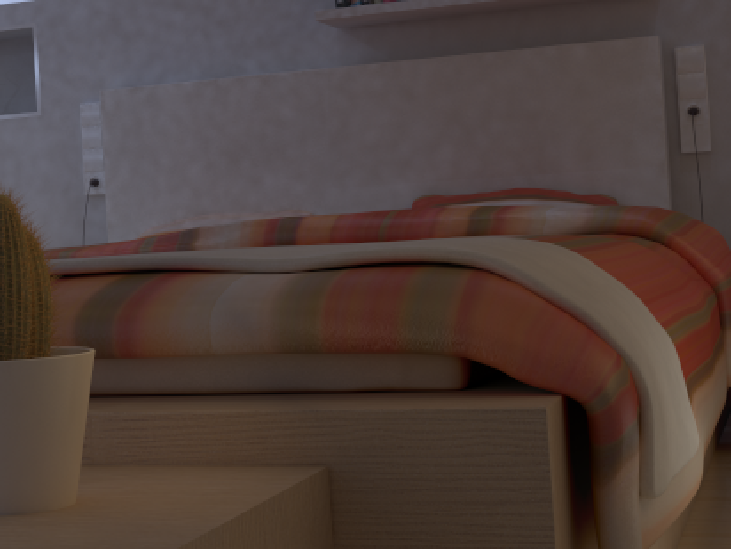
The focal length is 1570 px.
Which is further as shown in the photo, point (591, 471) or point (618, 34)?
point (618, 34)

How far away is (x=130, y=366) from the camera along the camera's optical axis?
171 cm

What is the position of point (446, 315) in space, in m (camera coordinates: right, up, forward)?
(0.08, -0.04, 1.59)

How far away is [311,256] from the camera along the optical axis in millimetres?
1747

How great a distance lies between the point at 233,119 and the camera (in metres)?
4.62

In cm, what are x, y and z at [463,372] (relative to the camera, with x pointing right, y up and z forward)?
(10, -10, 163)

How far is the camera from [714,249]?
3370 millimetres

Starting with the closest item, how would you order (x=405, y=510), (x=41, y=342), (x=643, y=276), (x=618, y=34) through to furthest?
(x=41, y=342) < (x=405, y=510) < (x=643, y=276) < (x=618, y=34)

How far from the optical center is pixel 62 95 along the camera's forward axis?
4.88 m

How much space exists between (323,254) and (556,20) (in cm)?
287

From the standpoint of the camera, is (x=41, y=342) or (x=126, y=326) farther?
(x=126, y=326)

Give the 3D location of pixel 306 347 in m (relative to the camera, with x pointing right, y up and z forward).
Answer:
(-0.06, -0.07, 1.62)

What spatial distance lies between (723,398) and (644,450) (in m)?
1.36

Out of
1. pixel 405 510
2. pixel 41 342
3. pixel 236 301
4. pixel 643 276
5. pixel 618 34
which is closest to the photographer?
pixel 41 342

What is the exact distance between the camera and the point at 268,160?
4.60 meters

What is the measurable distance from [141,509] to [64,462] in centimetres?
8

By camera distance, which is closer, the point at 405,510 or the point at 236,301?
the point at 405,510

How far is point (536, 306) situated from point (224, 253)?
1.52ft

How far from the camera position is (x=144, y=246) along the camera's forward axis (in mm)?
3627

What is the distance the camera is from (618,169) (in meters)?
4.34

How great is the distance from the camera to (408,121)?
4.49m

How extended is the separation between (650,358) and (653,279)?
735 millimetres

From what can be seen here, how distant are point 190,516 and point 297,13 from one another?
11.5 feet
